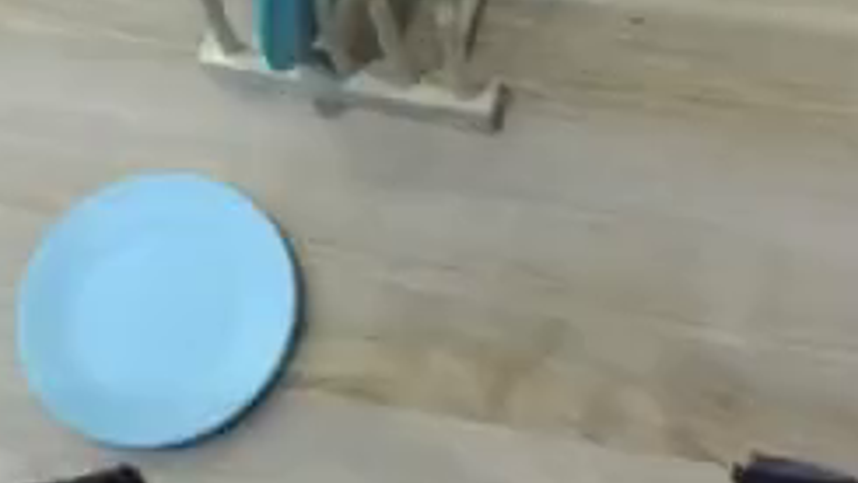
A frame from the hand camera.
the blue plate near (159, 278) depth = 20.3 in
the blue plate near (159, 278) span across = 4.5 in
